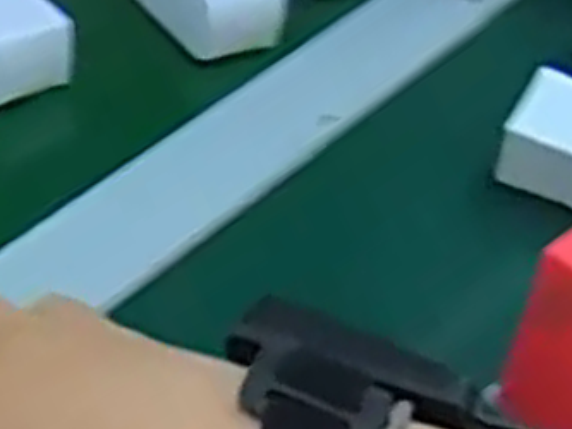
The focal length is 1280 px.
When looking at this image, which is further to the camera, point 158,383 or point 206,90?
point 206,90

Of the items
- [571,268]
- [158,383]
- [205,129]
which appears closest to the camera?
[158,383]

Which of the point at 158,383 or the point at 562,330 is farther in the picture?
the point at 562,330

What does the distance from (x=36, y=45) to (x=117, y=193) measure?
76mm

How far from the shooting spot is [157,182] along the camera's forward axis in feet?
1.907

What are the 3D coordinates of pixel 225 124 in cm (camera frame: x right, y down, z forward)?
(-2.8, -4.1, 58.8)

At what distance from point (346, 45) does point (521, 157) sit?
125 mm

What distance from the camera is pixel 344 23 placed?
25.36 inches

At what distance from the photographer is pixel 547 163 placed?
20.59 inches

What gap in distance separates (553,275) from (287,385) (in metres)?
0.124

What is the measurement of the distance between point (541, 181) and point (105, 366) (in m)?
0.255

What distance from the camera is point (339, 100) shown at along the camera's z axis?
1.903 feet

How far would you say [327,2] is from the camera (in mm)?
671

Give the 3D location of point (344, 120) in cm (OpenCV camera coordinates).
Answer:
(2.6, -4.1, 56.9)

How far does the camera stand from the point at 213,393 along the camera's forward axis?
0.318 meters

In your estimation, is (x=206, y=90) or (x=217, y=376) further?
(x=206, y=90)

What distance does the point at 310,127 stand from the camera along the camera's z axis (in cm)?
57.2

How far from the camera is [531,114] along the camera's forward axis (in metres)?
0.530

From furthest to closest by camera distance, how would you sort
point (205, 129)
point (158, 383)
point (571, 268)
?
point (205, 129), point (571, 268), point (158, 383)

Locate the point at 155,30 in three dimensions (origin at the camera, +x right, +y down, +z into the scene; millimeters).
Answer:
(-66, -93, 642)

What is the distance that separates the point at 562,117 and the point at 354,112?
93 millimetres

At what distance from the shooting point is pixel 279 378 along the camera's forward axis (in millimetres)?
318

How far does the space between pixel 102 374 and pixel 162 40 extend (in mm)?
326
